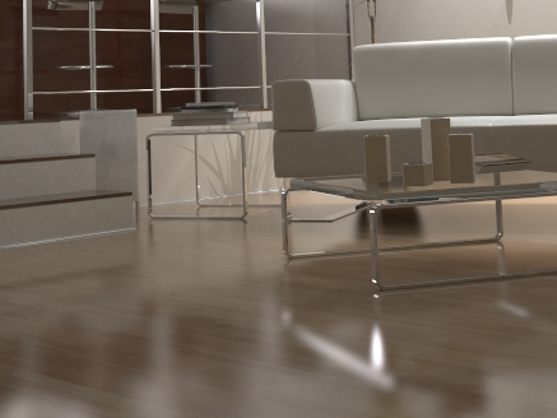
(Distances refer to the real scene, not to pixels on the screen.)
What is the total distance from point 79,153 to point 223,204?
0.89 metres

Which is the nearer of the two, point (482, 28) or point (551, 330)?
point (551, 330)

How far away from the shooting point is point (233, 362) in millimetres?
2298

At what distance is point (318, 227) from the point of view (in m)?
4.48

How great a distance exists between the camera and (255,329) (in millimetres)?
2604

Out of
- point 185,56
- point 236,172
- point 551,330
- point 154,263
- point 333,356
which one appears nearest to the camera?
point 333,356

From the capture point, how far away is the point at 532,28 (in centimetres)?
583

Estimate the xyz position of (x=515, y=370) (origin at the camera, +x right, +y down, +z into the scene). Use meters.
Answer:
(0.43, 0.29, 2.17)

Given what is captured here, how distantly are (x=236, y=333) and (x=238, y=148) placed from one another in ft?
11.6

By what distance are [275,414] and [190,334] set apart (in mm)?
673

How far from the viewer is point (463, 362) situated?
7.33 ft

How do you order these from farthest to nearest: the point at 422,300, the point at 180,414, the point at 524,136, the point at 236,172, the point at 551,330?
the point at 236,172
the point at 524,136
the point at 422,300
the point at 551,330
the point at 180,414

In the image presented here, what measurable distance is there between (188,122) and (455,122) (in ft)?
4.14

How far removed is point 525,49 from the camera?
15.9 ft

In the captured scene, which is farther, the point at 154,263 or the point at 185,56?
the point at 185,56

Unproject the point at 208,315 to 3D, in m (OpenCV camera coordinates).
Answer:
(-0.17, 0.25, 2.78)

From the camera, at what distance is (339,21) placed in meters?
6.76

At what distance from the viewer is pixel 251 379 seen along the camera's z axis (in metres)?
2.17

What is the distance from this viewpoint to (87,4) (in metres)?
6.54

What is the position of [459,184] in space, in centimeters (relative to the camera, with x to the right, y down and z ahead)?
(51, -7, 321)

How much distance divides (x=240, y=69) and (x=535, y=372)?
547cm

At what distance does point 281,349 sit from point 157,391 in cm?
37

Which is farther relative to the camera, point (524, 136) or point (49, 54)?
point (49, 54)
